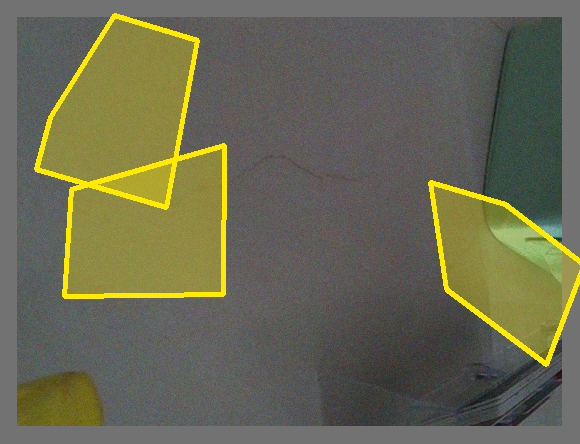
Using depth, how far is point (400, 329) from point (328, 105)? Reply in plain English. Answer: Taking depth into account, point (400, 329) and point (328, 105) are 6.4 inches apart.
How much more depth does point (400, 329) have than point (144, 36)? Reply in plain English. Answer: The range offset of point (400, 329) beyond point (144, 36) is 4.2 inches.
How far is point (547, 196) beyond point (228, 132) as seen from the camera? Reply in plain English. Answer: Along the depth axis, point (547, 196) lies beyond point (228, 132) by 4.2 inches.
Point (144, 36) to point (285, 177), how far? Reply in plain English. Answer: Between point (144, 36) and point (285, 177), the distance is 4.1 inches.
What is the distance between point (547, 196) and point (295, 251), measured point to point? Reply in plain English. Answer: The distance separating point (547, 196) and point (295, 251) is roughly 8.6 inches.
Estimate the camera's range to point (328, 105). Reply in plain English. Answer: Along the camera's viewing axis, point (328, 105) is 12.5 inches out.
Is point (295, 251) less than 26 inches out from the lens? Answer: Yep.
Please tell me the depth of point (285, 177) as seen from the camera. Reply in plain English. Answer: Point (285, 177) lies at roughly 11.6 inches from the camera.
